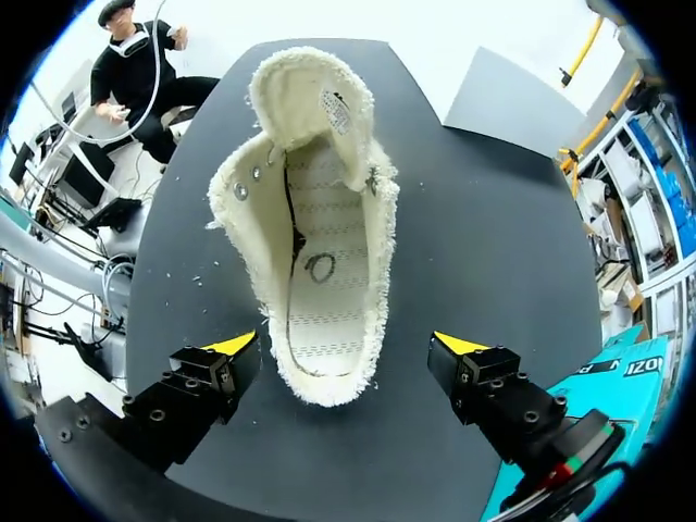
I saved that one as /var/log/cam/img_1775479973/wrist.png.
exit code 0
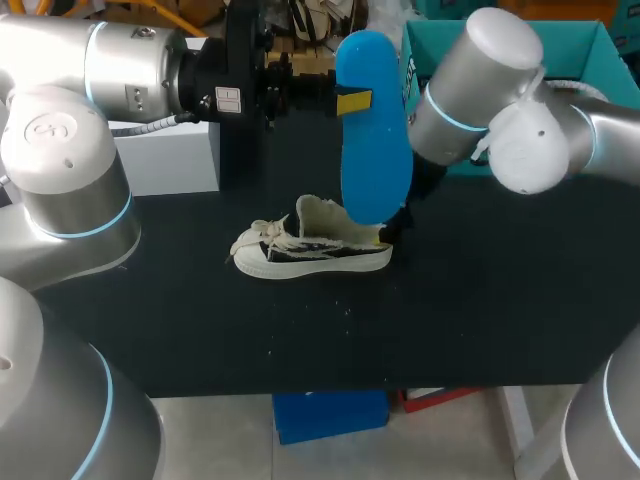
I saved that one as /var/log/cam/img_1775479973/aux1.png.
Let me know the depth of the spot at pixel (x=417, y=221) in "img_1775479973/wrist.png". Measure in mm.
212 millimeters
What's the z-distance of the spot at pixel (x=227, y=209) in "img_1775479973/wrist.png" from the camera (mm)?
100 millimeters
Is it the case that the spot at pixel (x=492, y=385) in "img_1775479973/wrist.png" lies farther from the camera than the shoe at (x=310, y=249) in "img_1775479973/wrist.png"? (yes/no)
no
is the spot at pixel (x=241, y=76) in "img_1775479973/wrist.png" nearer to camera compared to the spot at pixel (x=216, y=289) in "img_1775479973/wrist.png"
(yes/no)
no
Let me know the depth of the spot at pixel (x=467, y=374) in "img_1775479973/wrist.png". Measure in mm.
69 millimeters
